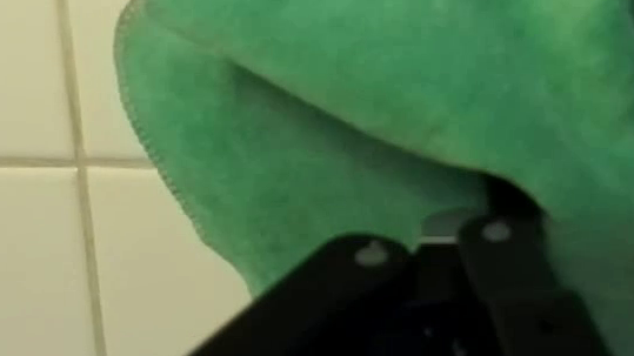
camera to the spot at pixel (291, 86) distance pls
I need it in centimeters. In camera coordinates, the spot at pixel (291, 86) has a depth of 14.3 cm.
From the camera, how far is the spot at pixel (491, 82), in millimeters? In this image, the depth of the spot at pixel (491, 82) is roughly 138 mm.
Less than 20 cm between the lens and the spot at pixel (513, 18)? yes
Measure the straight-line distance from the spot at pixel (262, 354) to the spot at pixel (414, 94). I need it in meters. The Euclidean distance from the spot at pixel (262, 354) to the spot at pixel (414, 94) measures 0.053 m.
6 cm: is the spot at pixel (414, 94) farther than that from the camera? yes
